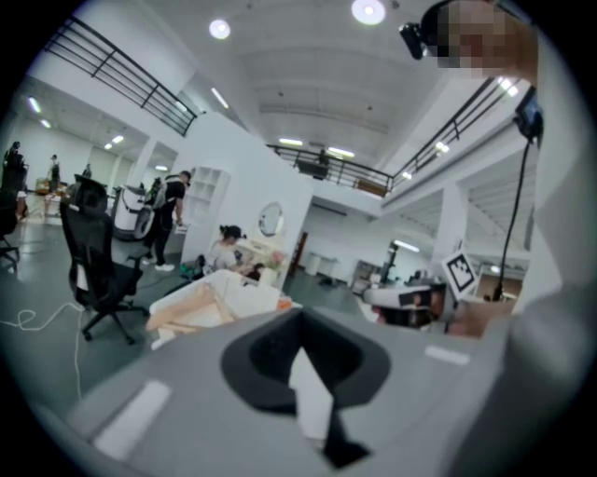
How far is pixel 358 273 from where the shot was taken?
458.8 cm

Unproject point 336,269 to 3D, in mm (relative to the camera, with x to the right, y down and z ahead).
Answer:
(1248, 1069, 4715)

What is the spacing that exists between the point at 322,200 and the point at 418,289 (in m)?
4.49

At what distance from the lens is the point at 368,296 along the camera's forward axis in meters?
0.20

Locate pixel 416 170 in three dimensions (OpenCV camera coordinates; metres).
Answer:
(2.441, -1.436, 2.272)

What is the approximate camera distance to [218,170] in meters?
2.30

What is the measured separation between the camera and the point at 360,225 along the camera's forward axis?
465.5 cm

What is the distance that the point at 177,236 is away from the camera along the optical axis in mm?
2277

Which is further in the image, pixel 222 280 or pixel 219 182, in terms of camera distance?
pixel 219 182

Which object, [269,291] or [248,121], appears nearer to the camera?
[269,291]

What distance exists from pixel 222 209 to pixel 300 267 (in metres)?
3.20

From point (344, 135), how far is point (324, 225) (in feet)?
13.71

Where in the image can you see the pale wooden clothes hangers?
[188, 314]

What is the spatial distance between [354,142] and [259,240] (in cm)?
606.1

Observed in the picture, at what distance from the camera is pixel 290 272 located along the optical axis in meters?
3.85

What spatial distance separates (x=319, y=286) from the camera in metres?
3.70

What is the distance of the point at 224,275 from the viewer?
1.712 ft

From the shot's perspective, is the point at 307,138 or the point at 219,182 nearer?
the point at 219,182
